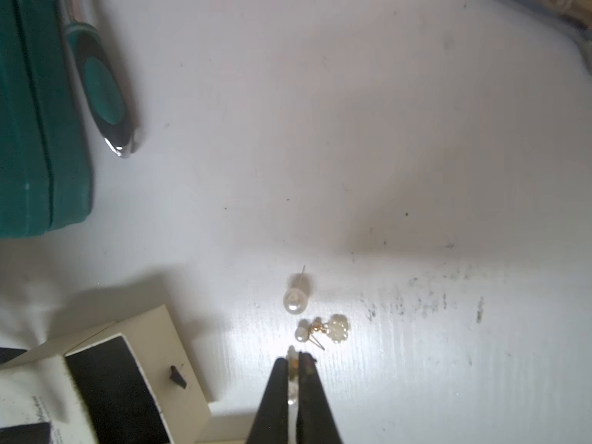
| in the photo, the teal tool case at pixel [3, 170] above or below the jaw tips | Above. |
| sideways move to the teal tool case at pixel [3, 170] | Left 135 mm. |
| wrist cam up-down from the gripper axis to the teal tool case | Up 56 mm. |
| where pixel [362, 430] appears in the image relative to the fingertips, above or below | Below. |
